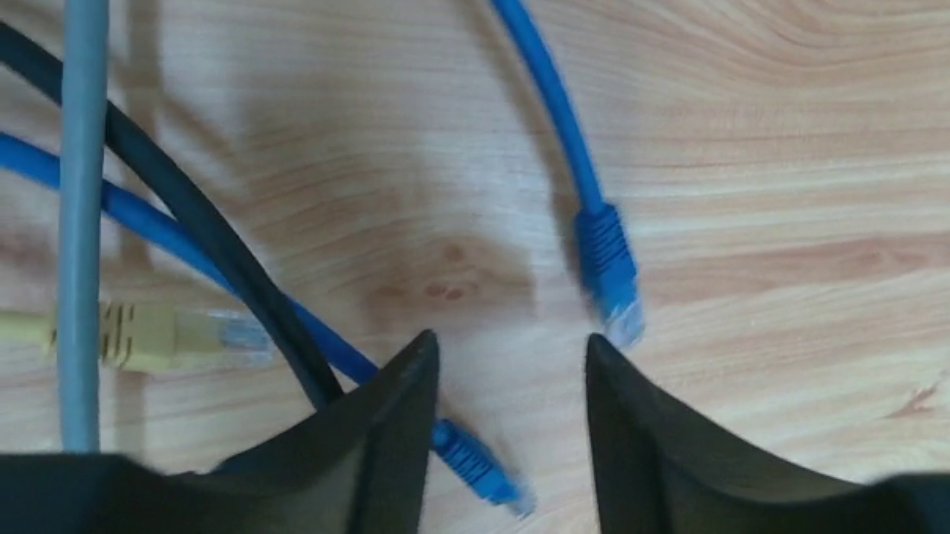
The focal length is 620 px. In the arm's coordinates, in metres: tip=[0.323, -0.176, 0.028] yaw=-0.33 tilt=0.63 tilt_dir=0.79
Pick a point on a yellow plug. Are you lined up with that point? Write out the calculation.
Yellow plug: at (142, 336)
Spot straight below the gripper: (488, 321)
Error right in the image ≈ -0.078 m
Error up in the image ≈ 0.012 m, after correcting for the viewing angle (in raw pixels, the point is below the landing spot)
Image right, in the arm's axes = (cos(yaw), sin(yaw)) = (cos(-0.33), sin(-0.33)) = (0.946, -0.324)
Image up, in the arm's axes = (-sin(yaw), cos(yaw)) = (0.324, 0.946)
Move = error right · image right + error up · image up = -0.078 · (0.946, -0.324) + 0.012 · (0.324, 0.946) = (-0.070, 0.037) m
Goal = tip + move = (0.323, -0.176) + (-0.070, 0.037) = (0.253, -0.139) m
Distance to move = √((-0.070)² + 0.037²) = 0.079 m
Lined up (within 0.02 m)? 0.079 ≥ 0.02, so no
